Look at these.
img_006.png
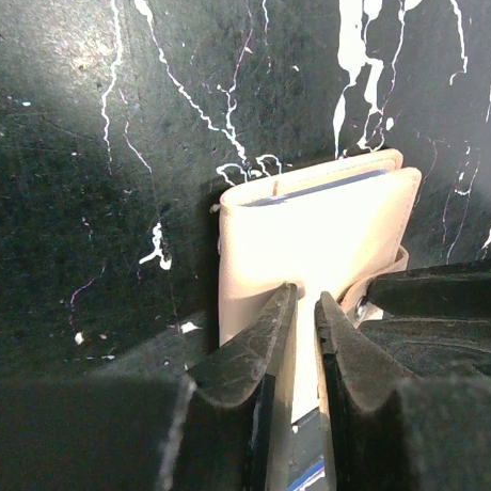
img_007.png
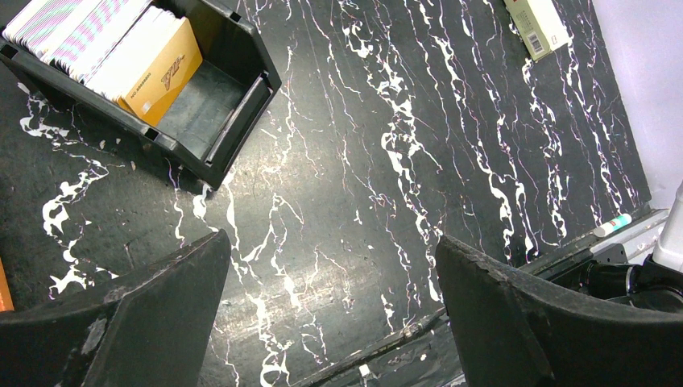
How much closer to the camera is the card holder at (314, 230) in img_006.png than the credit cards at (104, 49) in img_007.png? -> 100 millimetres.
